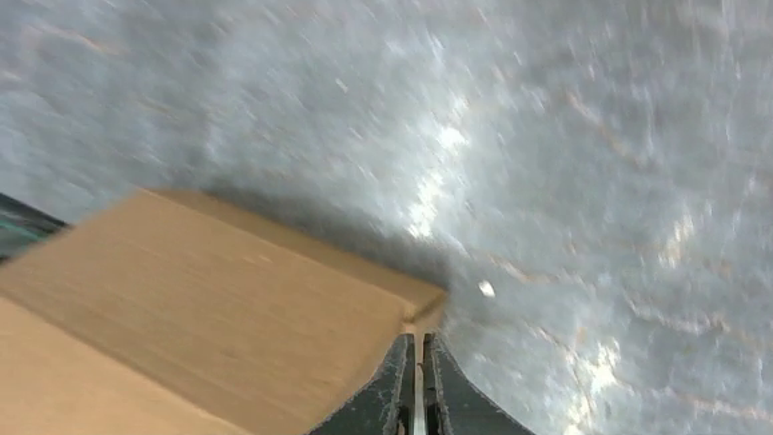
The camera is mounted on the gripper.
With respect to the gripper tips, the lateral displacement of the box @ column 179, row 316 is 0.102 metres to the left.
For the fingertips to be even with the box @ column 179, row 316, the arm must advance 0.052 metres.
